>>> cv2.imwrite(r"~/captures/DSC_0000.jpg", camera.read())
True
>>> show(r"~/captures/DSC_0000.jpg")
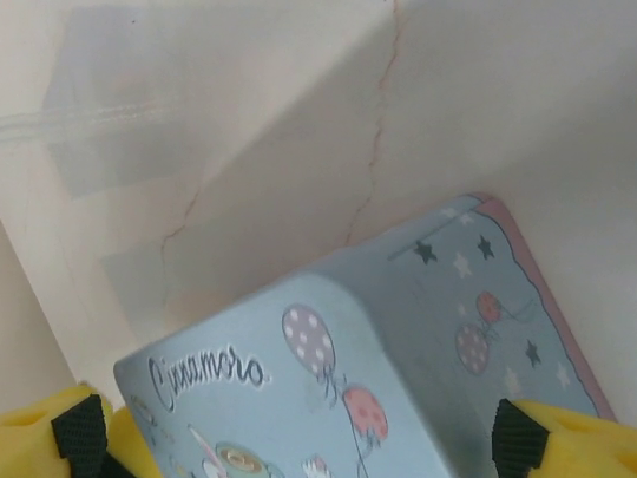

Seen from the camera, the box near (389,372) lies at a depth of 8.9 centimeters.
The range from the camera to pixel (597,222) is 12.7 centimeters.
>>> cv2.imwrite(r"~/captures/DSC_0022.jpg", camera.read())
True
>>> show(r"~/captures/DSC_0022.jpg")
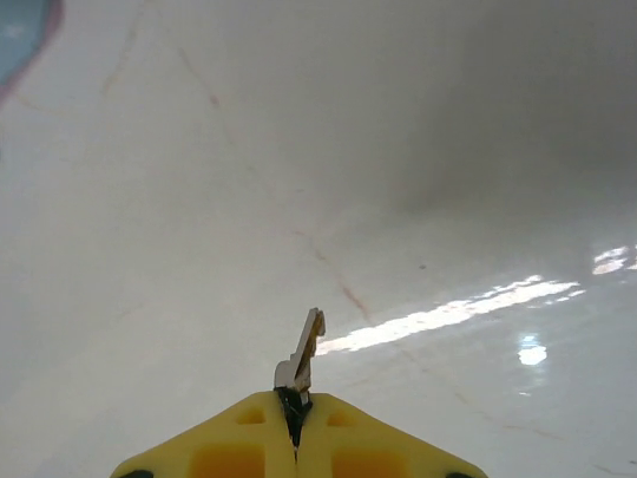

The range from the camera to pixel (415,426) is 15.4 centimeters.
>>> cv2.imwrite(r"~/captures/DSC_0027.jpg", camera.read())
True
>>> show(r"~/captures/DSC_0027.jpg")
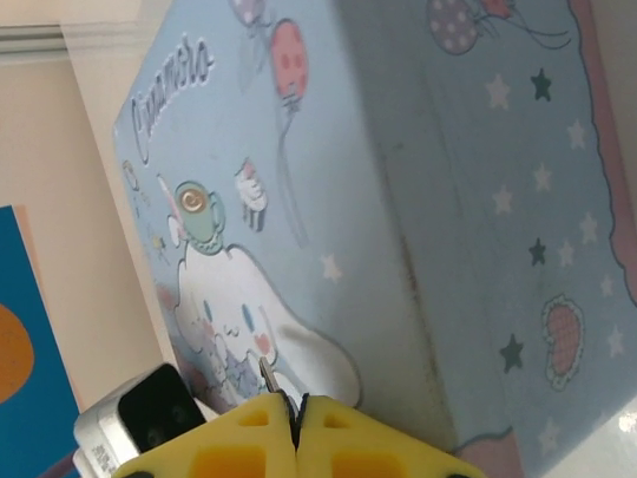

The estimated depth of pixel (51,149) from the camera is 68.5 centimeters.
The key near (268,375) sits 12.2 centimeters from the camera.
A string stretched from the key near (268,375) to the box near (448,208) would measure 6.9 centimeters.
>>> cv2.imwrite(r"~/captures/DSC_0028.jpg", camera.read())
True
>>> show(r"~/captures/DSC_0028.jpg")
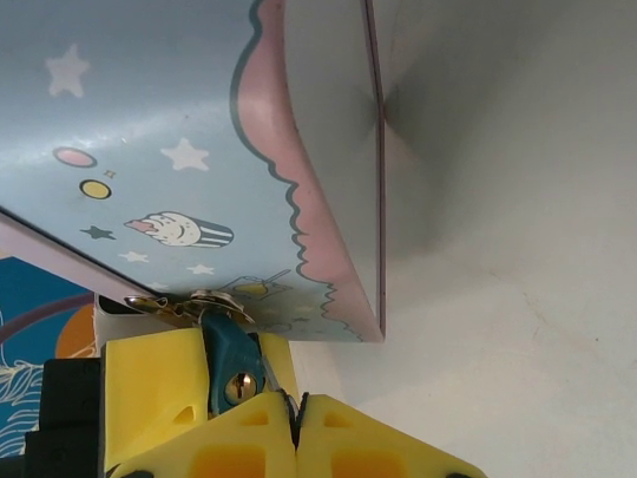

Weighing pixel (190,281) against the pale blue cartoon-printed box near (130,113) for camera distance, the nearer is the pale blue cartoon-printed box near (130,113).
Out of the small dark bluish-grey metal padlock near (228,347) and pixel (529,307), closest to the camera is the small dark bluish-grey metal padlock near (228,347).
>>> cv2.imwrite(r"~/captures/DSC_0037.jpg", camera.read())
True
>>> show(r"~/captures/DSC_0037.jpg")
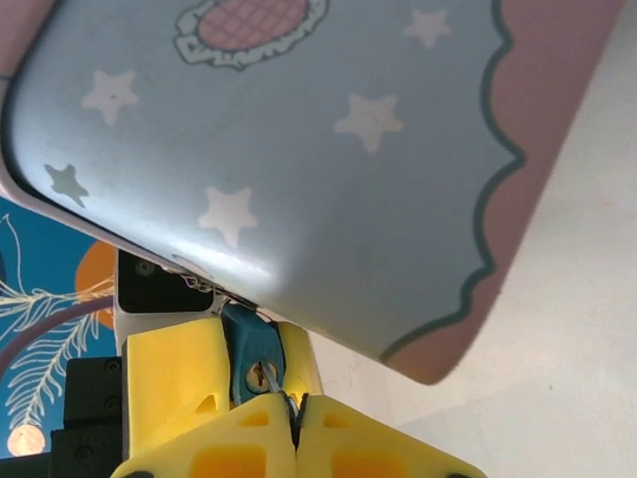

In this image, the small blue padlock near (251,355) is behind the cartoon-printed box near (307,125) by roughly 4.9 centimeters.
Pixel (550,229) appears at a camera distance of 19.5 centimeters.
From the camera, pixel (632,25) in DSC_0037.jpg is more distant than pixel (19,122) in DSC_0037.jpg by 7.8 centimeters.
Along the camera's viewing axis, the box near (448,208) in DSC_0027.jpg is 8.1 centimeters out.
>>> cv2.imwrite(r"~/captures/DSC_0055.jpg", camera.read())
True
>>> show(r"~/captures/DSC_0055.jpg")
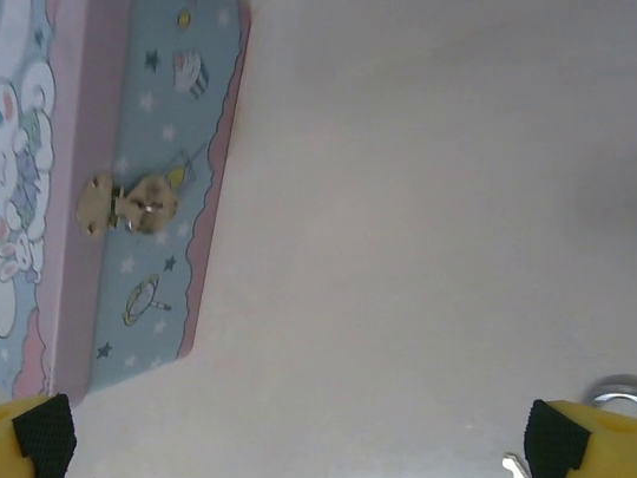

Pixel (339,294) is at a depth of 17.9 centimeters.
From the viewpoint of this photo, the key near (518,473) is 15.1 centimeters away.
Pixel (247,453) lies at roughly 21.0 centimeters from the camera.
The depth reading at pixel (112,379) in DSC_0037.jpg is 16.6 centimeters.
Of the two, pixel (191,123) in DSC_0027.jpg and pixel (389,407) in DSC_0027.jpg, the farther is pixel (191,123) in DSC_0027.jpg.
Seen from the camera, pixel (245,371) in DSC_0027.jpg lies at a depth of 13.8 centimeters.
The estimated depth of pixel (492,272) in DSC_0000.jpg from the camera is 12.2 centimeters.
